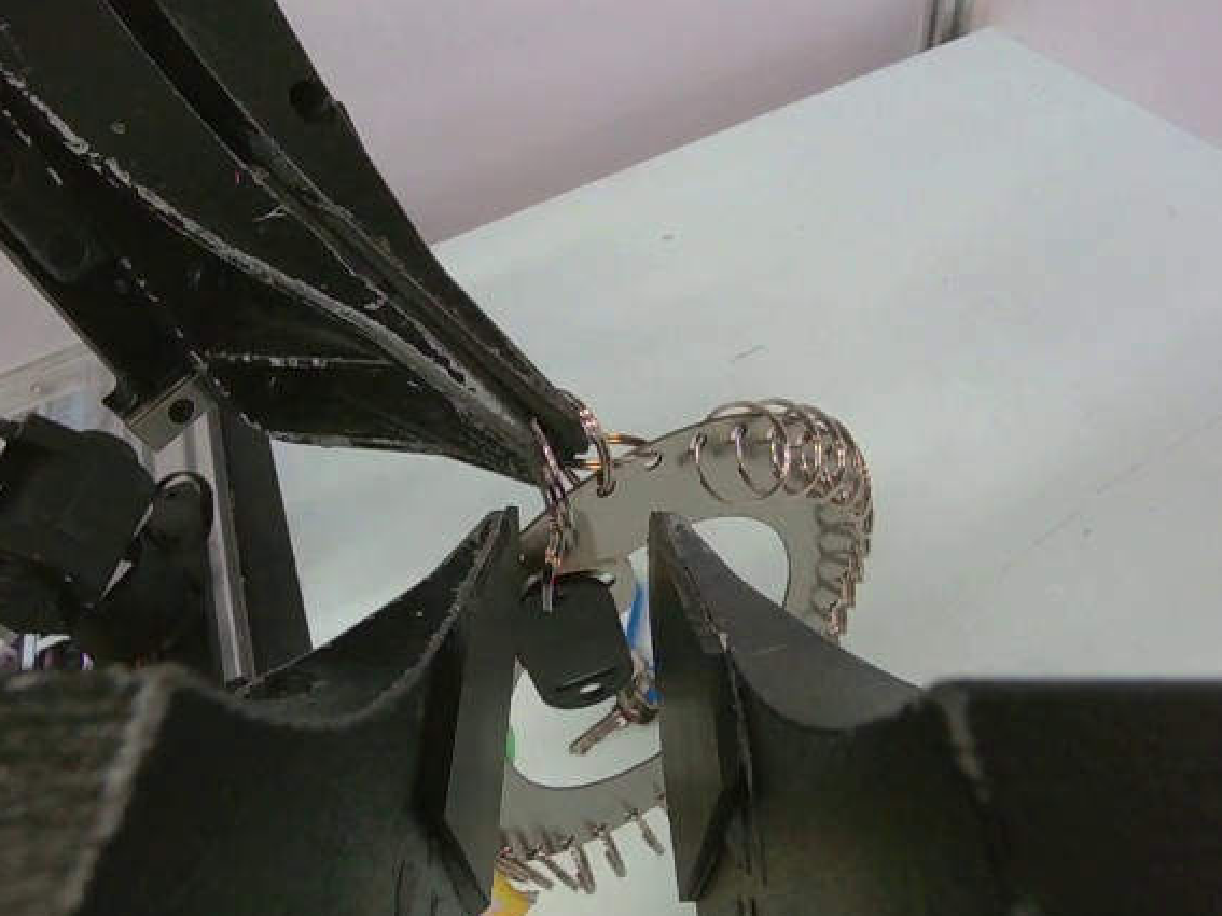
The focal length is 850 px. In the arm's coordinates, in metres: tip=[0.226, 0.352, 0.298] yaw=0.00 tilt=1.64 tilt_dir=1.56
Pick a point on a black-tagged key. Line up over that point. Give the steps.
Black-tagged key: at (572, 649)
Where the gripper would land: (619, 647)
Error right in the image: about -0.010 m
Error up in the image: about 0.000 m
Image right, in the arm's axes = (cos(yaw), sin(yaw)) = (cos(0.00), sin(0.00)) = (1.000, 0.000)
Image up, in the arm's axes = (-sin(yaw), cos(yaw)) = (0.000, 1.000)
Move = error right * image right + error up * image up = -0.010 * (1.000, 0.000) + 0.000 * (0.000, 1.000) = (-0.010, 0.000) m
New position = tip + move = (0.226, 0.352) + (-0.010, 0.000) = (0.216, 0.352) m
Length of the move = sqrt((-0.010)^2 + 0.000^2) = 0.010 m
Lined up before moving (within 0.02 m)? 0.010 < 0.02, so yes
